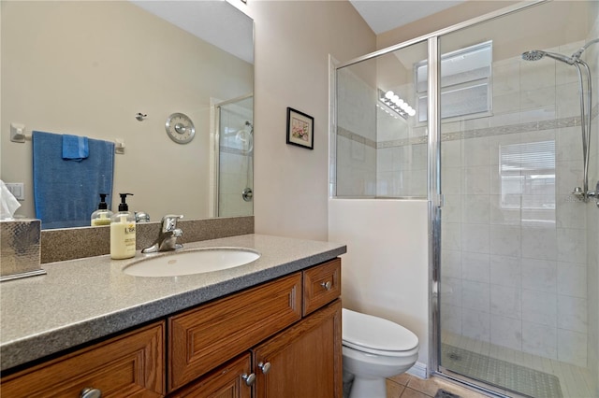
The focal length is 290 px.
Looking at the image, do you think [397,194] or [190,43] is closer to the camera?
[190,43]

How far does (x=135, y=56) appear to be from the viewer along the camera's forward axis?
1.04m

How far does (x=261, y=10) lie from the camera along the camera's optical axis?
1555 millimetres

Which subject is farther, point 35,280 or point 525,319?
point 525,319

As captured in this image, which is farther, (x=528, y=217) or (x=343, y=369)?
(x=528, y=217)

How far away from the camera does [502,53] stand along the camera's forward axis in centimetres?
205

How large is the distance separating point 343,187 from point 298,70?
89cm

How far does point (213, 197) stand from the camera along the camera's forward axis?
51.9 inches

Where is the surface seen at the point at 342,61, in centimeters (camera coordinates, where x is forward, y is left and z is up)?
(226, -34, 109)

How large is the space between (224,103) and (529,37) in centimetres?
208

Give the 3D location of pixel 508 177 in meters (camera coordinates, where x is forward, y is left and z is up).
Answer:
(2.04, -1.49, 0.15)

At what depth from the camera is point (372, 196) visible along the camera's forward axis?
88.1 inches

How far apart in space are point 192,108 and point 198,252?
619 mm

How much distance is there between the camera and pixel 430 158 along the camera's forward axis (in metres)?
1.78

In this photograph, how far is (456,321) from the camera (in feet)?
6.84

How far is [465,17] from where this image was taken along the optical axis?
92.2 inches

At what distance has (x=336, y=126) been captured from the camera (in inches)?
85.4

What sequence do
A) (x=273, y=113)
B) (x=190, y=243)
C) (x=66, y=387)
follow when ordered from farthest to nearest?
1. (x=273, y=113)
2. (x=190, y=243)
3. (x=66, y=387)

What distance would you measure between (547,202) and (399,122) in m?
1.13

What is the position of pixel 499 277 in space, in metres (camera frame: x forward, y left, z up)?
(2.09, -1.46, -0.58)

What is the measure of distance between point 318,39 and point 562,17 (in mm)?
1538

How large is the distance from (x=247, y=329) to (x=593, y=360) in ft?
6.83

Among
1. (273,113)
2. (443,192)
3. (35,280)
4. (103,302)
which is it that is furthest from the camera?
(443,192)
